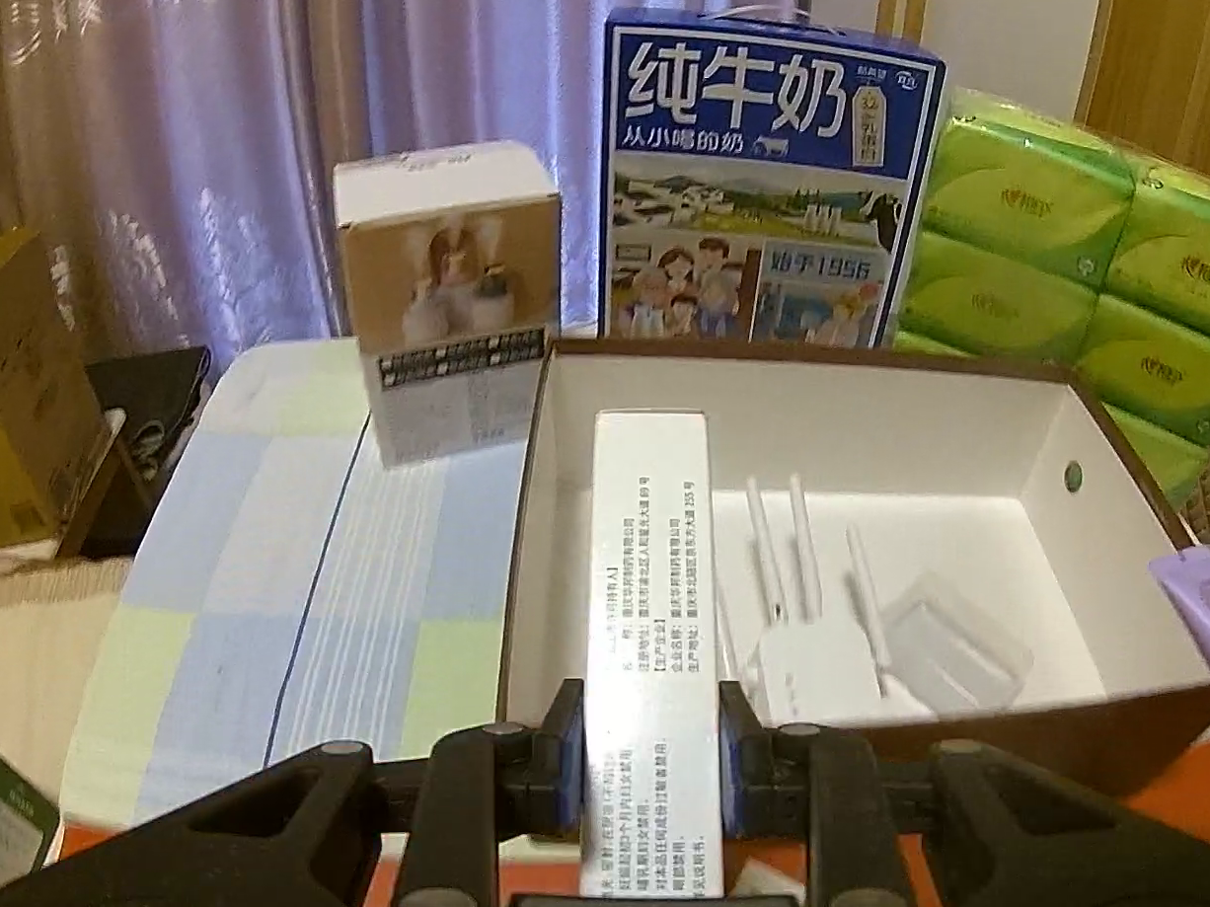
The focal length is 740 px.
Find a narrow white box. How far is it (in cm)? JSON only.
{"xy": [653, 789], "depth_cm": 12.2}
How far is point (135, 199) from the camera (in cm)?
113.9
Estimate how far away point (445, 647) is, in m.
0.395
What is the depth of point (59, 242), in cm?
113.6
